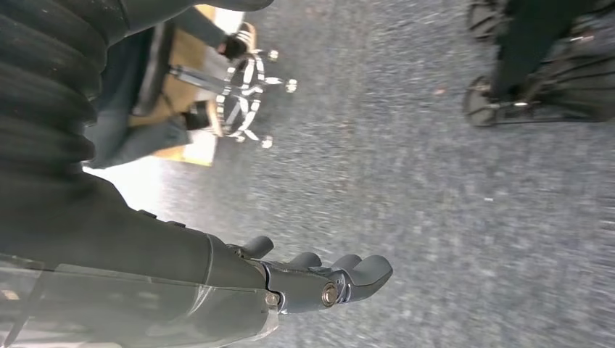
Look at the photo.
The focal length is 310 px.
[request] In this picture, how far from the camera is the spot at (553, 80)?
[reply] 0.526 meters
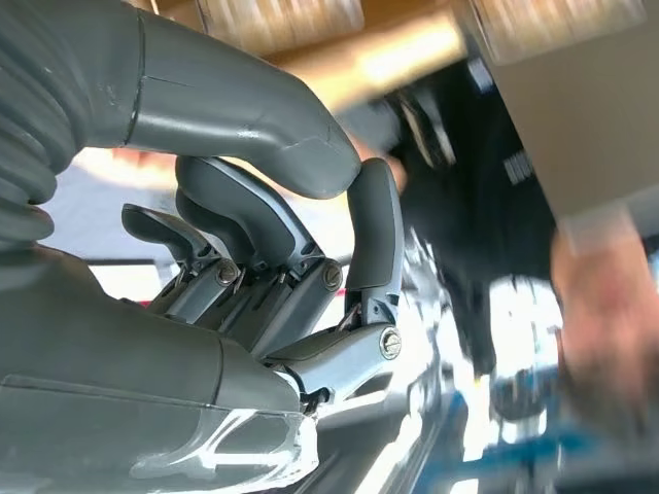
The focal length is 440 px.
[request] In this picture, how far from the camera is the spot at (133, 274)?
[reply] 3.642 meters
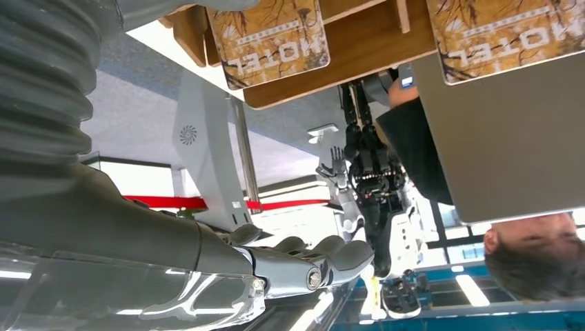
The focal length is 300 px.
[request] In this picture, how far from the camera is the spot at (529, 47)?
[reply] 0.128 meters
